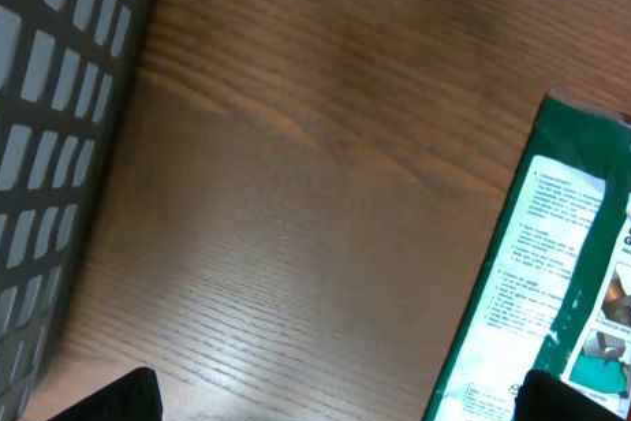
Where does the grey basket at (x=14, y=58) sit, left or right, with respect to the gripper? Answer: Easy: left.
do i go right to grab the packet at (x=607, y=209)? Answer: yes
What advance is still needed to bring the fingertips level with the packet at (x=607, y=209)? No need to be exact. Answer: It's 20 centimeters.
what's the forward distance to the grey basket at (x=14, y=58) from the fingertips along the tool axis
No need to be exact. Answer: 9 centimeters more.
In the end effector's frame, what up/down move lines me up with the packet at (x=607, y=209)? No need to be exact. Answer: It's 4 centimeters down in the gripper's frame.
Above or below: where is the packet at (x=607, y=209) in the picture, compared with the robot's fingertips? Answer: In the picture, the packet at (x=607, y=209) is above the robot's fingertips.
